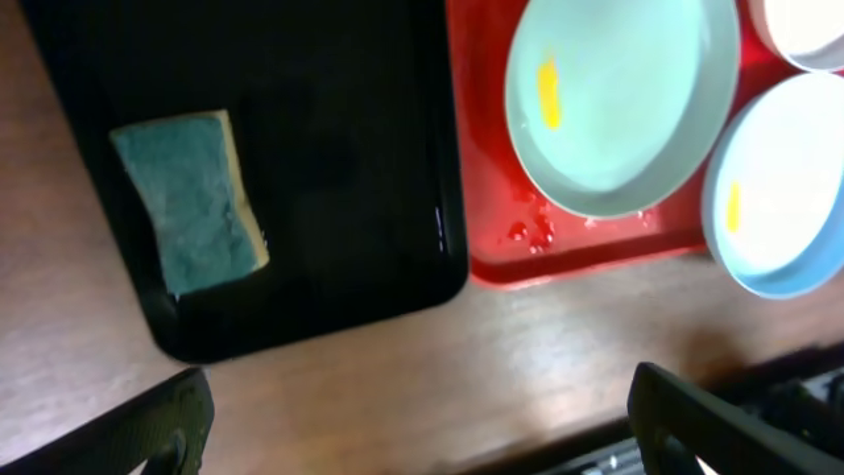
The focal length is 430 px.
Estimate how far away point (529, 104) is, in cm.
29.4
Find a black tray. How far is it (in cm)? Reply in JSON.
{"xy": [344, 158], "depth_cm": 27.2}
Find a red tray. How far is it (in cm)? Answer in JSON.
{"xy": [482, 158], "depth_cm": 29.8}
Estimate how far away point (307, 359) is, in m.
0.309
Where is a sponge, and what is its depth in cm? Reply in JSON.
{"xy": [191, 198], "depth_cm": 22.5}
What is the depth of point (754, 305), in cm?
43.3
